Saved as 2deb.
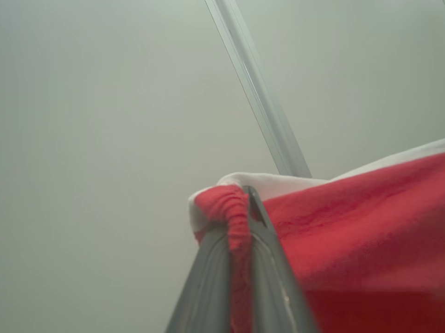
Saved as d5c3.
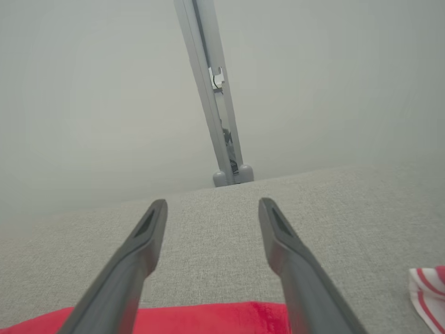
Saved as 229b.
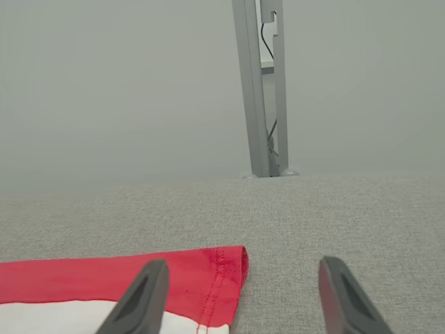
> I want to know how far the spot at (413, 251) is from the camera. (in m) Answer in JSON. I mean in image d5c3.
{"value_m": 0.197}
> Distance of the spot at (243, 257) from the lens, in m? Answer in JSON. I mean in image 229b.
{"value_m": 0.228}
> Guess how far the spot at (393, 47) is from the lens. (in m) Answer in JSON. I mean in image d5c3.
{"value_m": 0.518}
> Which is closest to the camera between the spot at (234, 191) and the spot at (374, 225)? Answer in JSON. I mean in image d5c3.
{"value": "spot at (374, 225)"}
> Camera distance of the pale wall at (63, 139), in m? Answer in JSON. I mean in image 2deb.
{"value_m": 0.364}
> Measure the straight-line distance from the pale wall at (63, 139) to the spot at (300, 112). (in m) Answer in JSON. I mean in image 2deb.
{"value_m": 0.451}
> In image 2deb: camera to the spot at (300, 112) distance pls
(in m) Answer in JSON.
{"value_m": 0.511}
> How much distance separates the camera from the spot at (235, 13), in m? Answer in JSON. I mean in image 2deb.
{"value_m": 0.504}
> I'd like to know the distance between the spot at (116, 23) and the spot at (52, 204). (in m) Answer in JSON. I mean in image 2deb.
{"value_m": 0.328}
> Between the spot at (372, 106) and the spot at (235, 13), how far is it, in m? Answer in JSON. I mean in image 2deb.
{"value_m": 0.418}
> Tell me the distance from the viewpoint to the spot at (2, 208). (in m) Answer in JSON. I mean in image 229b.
{"value_m": 0.400}
